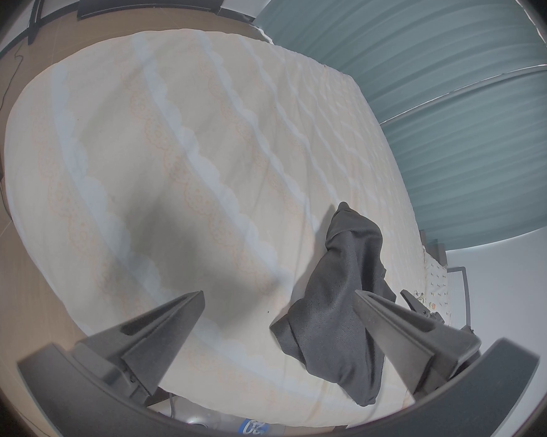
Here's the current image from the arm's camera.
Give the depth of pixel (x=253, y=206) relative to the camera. 14.1 centimeters
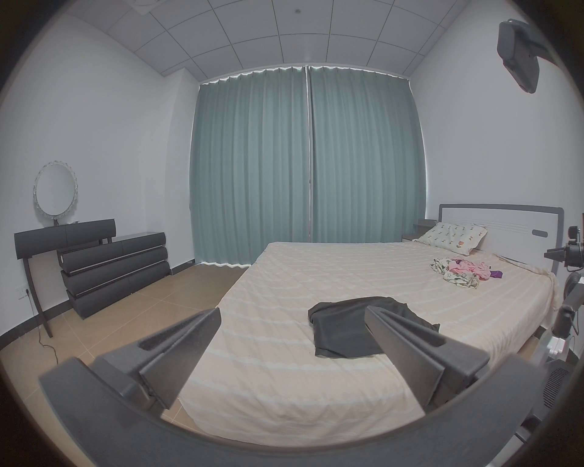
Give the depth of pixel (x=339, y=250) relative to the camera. 131.7 centimeters
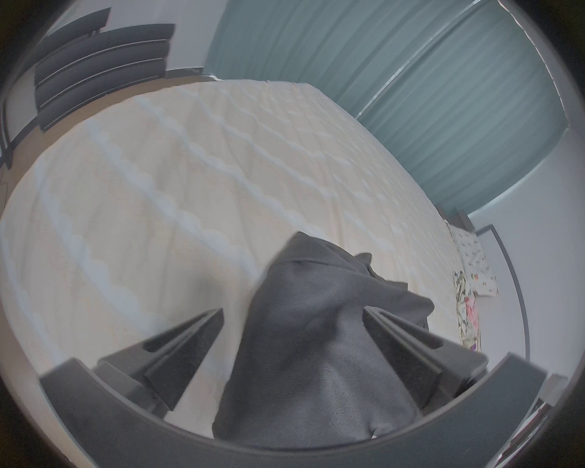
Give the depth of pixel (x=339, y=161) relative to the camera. 31.2 centimeters
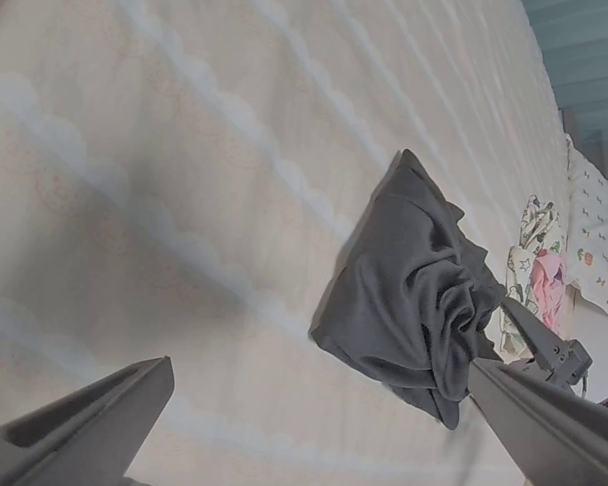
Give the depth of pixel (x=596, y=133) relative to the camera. 134.8 centimeters
